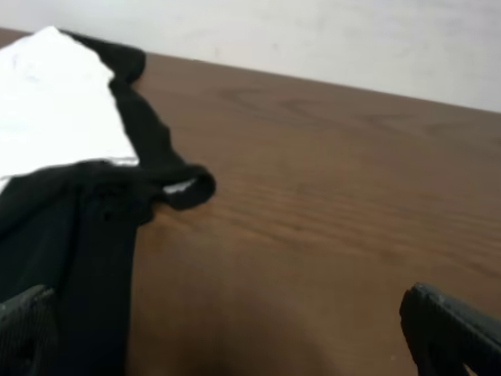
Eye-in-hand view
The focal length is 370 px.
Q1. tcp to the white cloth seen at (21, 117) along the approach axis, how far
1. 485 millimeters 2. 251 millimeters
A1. 2

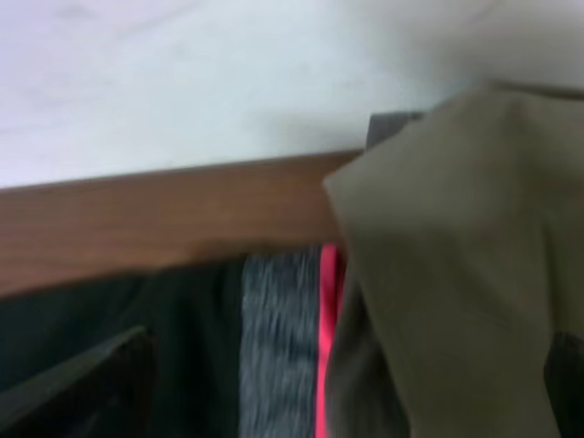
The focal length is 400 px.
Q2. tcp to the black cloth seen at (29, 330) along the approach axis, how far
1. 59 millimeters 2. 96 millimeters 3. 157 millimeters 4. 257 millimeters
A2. 2

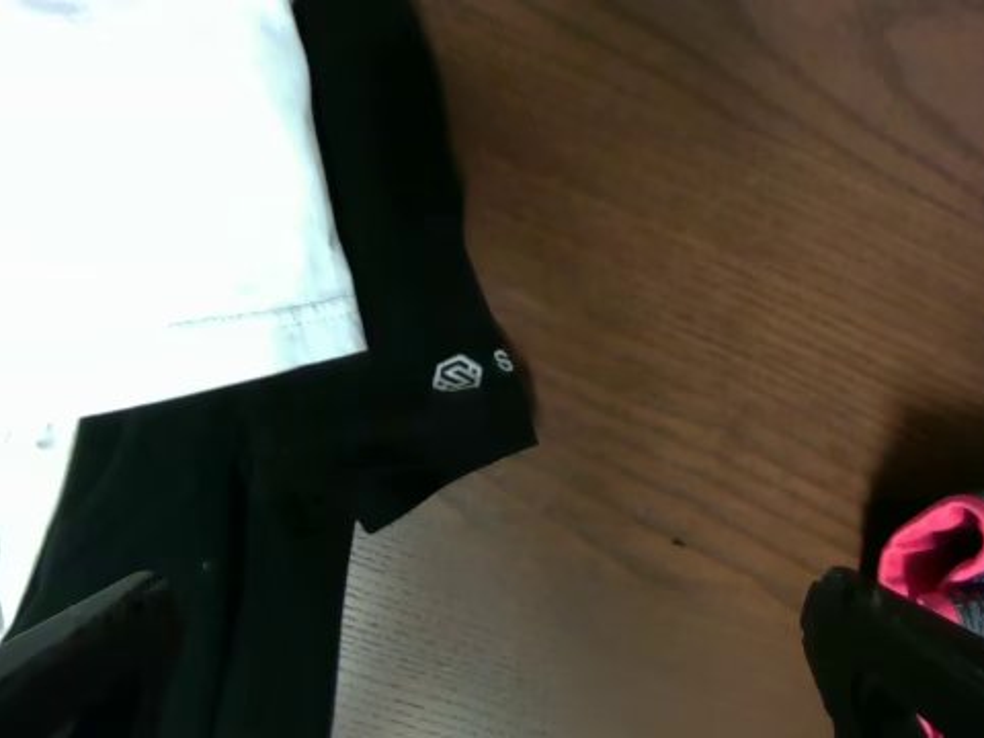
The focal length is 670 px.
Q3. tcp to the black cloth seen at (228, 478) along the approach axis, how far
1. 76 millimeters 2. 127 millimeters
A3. 2

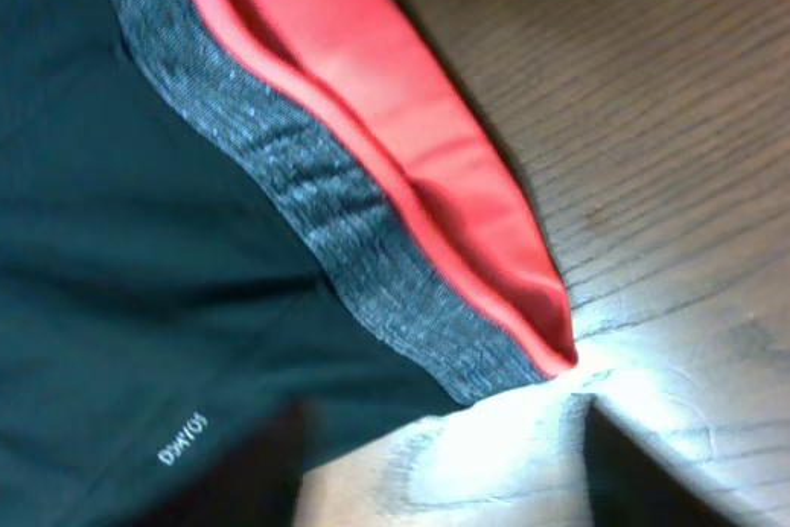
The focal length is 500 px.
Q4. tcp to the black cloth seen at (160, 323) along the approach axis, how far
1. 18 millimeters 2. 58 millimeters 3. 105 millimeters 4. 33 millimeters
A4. 3

